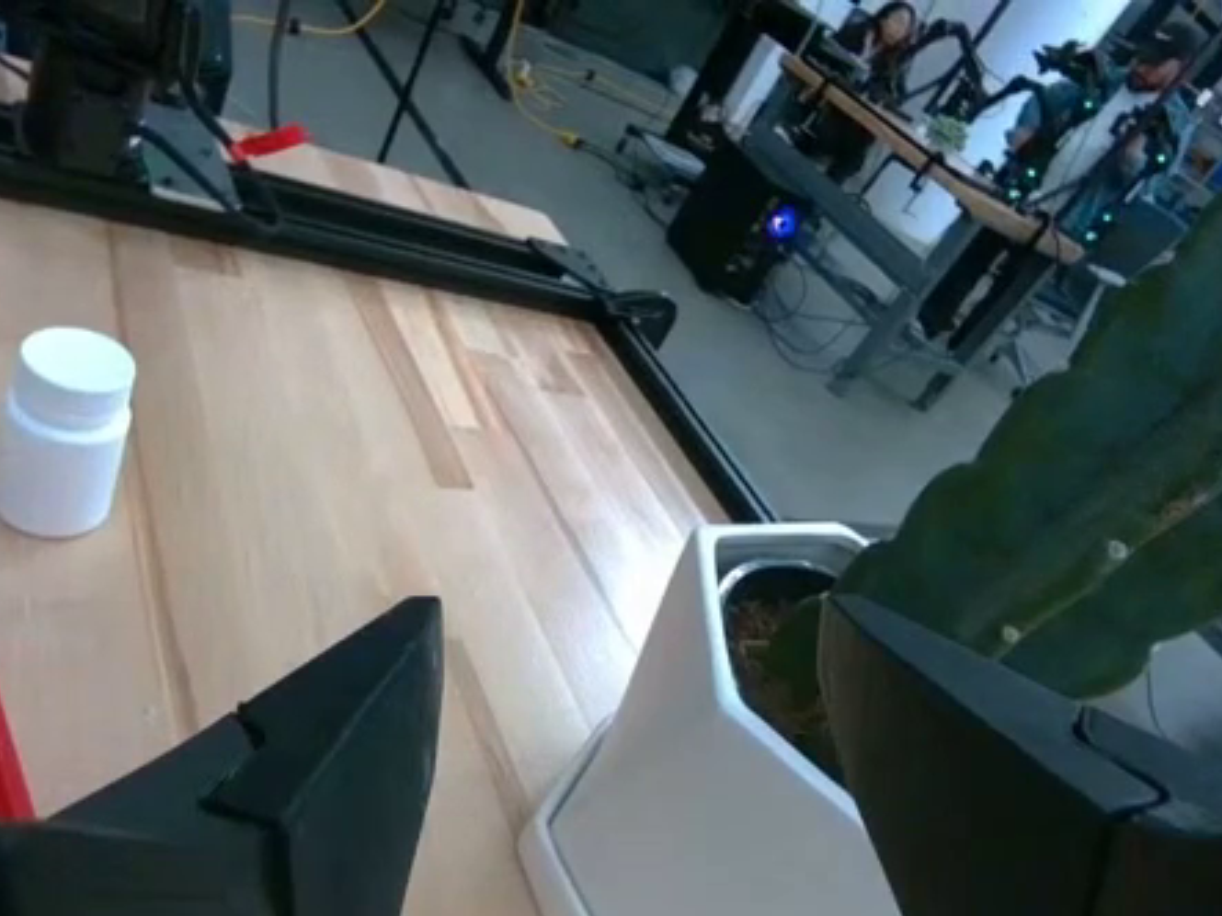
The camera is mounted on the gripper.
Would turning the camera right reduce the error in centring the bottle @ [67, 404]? no
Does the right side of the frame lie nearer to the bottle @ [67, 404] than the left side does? no
